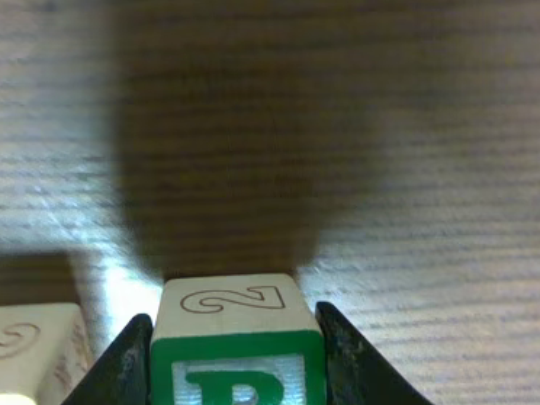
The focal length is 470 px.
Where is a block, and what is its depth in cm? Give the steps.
Location: (237, 369)
Endpoints: (150, 357), (324, 357)
Apparent span = 324 - 150 = 174 px
Real span ≈ 3.0 cm
Depth = focal length · real span / apparent span = 470 · 3.0 / 174 = 8.1 cm
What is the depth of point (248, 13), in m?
0.094
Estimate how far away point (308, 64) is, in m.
0.097
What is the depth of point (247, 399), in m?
0.081
